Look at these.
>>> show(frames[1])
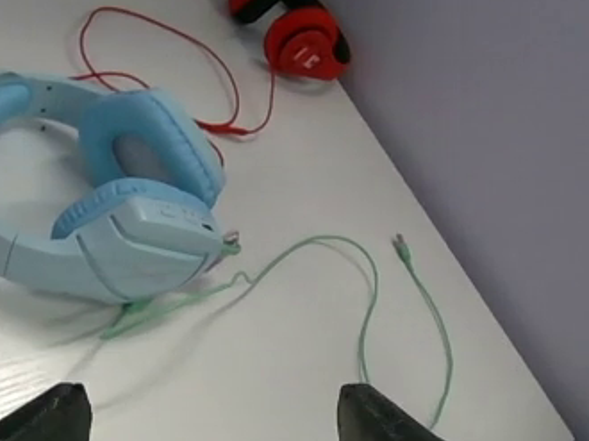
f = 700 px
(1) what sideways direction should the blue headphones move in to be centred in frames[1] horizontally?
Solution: right
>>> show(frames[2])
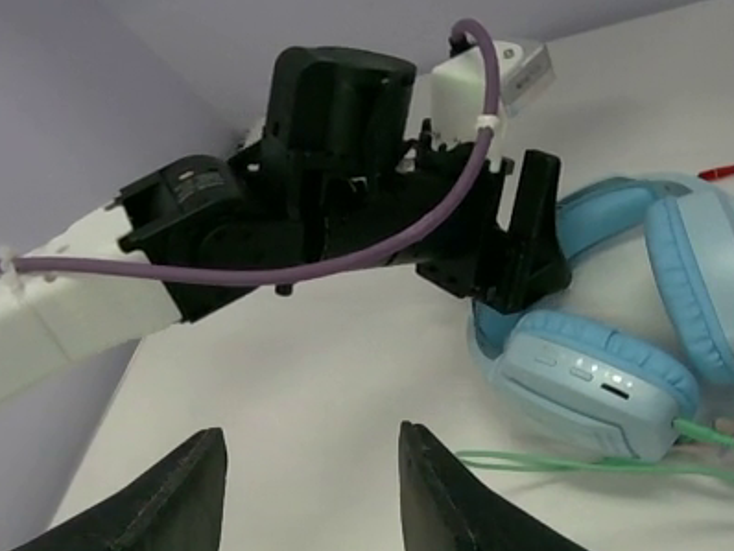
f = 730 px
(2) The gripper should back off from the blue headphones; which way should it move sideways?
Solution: left
